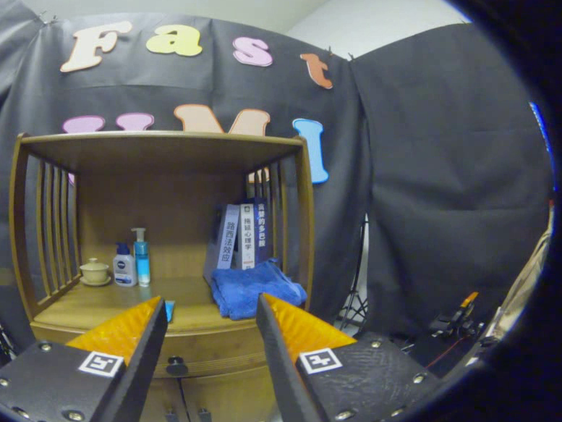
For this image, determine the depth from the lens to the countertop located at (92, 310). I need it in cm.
Approx. 32.9 cm.
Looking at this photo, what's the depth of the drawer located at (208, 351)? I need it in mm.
Approx. 345 mm.
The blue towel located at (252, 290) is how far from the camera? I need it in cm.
Approx. 43.9 cm.
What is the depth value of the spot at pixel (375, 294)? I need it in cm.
Approx. 119.3 cm.
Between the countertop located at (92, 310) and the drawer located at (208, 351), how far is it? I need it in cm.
Approx. 25.9 cm.
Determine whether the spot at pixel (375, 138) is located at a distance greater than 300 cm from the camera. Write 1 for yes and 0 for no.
0
